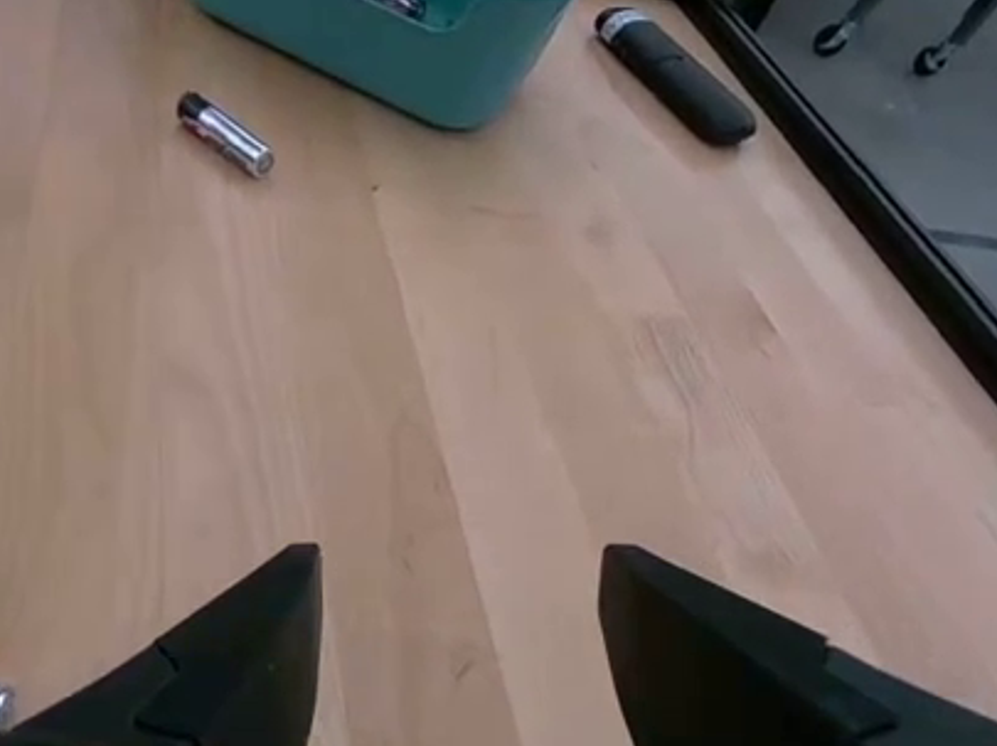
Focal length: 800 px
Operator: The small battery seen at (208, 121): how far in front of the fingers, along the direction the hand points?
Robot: roughly 27.2cm
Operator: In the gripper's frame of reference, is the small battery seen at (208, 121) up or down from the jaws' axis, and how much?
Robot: up: 6.2cm
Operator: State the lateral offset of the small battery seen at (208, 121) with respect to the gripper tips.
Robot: left: 9.0cm
